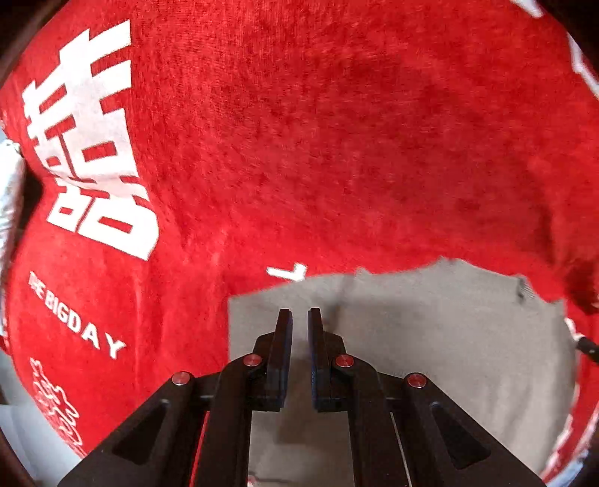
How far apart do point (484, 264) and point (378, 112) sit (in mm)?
183

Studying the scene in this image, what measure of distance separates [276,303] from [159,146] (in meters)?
0.183

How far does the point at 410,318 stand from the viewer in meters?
0.173

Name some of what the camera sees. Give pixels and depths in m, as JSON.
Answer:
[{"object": "small grey knit garment", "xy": [449, 337], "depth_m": 0.165}, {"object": "red blanket", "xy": [300, 131], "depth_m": 0.141}]

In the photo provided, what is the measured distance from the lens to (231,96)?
0.431 feet

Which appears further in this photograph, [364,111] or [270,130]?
[270,130]

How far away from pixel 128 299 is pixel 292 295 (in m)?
0.188

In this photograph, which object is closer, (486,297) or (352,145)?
(352,145)

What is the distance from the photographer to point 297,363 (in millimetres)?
160

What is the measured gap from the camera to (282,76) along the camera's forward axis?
0.112 m

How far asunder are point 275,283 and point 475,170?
18.3cm

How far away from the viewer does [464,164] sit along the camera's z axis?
117 mm

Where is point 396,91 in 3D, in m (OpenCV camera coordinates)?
(0.054, -0.093, 0.099)

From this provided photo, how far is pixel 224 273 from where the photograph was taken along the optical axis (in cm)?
21.0

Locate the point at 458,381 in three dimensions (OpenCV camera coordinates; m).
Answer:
(0.140, 0.113, 0.148)

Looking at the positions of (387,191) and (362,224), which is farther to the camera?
(362,224)

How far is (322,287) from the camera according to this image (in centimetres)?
18.8

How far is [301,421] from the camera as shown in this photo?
143 mm
